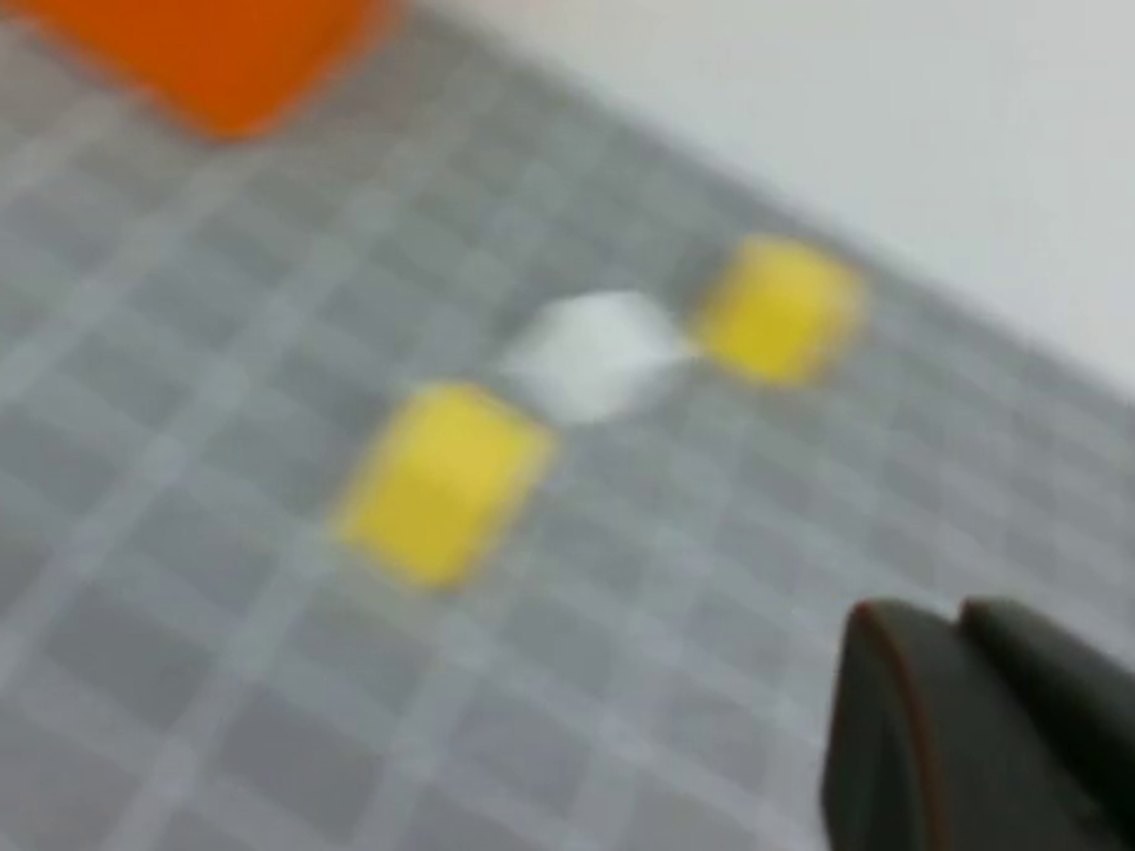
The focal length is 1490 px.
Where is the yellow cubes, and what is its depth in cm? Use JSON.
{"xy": [446, 478], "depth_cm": 39.6}
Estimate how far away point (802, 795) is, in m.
0.41
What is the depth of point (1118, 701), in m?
0.10
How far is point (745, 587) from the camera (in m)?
0.46
